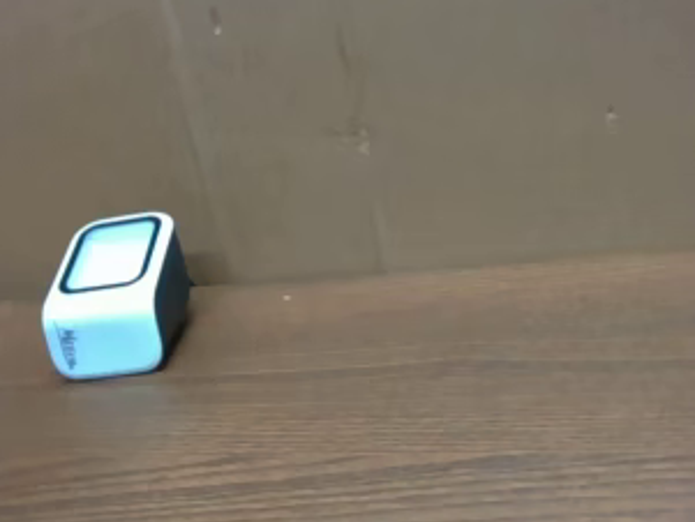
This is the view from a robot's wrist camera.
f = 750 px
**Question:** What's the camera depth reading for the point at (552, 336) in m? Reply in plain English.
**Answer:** The depth of the point at (552, 336) is 0.507 meters.

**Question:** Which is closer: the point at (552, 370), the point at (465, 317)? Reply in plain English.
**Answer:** Comparing the point at (552, 370) and the point at (465, 317), the smaller distance from the camera belongs to the point at (552, 370).

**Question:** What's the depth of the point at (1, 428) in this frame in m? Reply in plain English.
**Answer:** From where the picture was taken, the point at (1, 428) is about 0.531 meters away.

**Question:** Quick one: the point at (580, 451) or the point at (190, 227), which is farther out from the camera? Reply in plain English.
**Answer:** Of the point at (190, 227) and the point at (580, 451), the one with the larger depth is the point at (190, 227).

